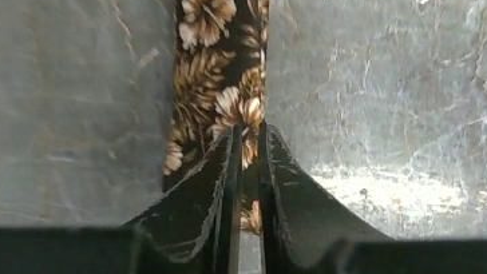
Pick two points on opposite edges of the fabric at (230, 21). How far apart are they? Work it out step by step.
Real span ≈ 3.3 cm
Edges: (176, 19), (266, 23)
Span in pixels = √((266 - 176)² + (23 - 19)²) = 90 px
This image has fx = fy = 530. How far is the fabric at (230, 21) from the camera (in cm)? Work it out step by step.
Distance from the camera = focal length · real span / span in pixels = 530 · 3.3 / 90 = 19.4 cm
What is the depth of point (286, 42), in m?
0.205
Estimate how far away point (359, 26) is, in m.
0.205
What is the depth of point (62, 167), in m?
0.206
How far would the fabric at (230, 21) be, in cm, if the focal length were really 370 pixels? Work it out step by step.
Distance from the camera = focal length · real span / span in pixels = 370 · 3.3 / 90 = 13.6 cm
